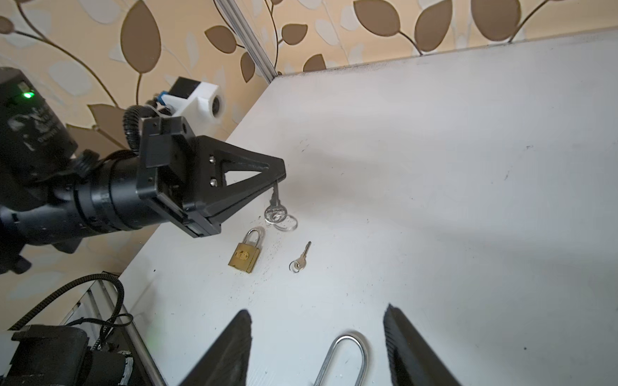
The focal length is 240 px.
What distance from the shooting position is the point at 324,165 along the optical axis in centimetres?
45.5

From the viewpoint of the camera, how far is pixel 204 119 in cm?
25.4

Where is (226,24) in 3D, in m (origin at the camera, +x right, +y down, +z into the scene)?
(-0.249, -0.483, 0.722)

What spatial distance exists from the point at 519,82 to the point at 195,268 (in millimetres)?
632

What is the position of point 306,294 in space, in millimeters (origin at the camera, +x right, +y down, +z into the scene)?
(-2, 132, 332)

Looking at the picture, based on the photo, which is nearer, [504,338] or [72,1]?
[504,338]

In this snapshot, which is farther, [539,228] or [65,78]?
[65,78]

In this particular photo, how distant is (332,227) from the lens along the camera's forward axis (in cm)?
37.0

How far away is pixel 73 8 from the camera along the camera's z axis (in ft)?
1.626

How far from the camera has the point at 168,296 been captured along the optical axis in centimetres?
46.5

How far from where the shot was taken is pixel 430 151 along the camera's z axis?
35.8 centimetres

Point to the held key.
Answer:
[275, 206]

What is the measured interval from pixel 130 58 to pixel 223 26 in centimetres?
27.6

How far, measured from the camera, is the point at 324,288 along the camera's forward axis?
1.063 feet

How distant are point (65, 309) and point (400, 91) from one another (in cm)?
88.7

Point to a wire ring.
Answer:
[287, 223]

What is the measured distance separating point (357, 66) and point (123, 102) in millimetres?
579

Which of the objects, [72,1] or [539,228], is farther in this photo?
[72,1]

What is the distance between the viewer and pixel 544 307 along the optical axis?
0.212 metres
